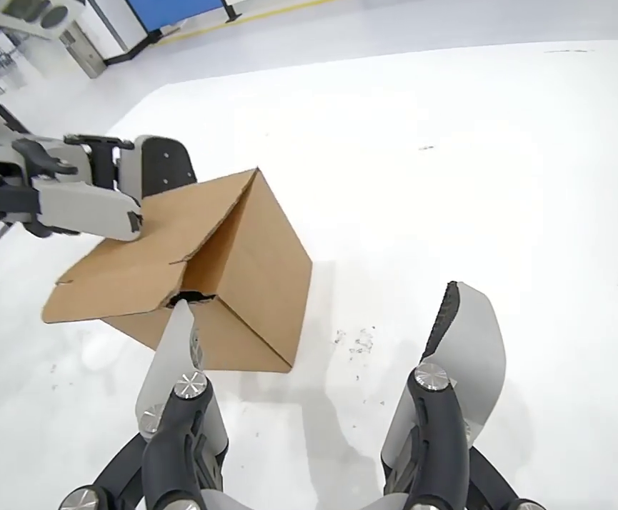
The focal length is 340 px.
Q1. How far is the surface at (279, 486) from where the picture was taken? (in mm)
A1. 154 mm

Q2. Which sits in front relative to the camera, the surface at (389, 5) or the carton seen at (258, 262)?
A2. the carton seen at (258, 262)

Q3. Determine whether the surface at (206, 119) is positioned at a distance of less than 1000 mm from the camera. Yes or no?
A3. yes

